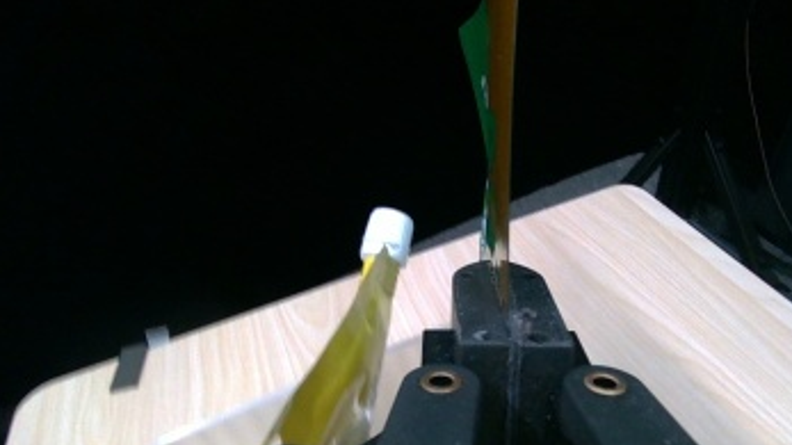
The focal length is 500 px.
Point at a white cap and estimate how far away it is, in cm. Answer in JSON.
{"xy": [389, 229], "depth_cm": 21.2}
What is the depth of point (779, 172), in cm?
121.8
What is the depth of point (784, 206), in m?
1.25
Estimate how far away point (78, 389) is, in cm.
40.5
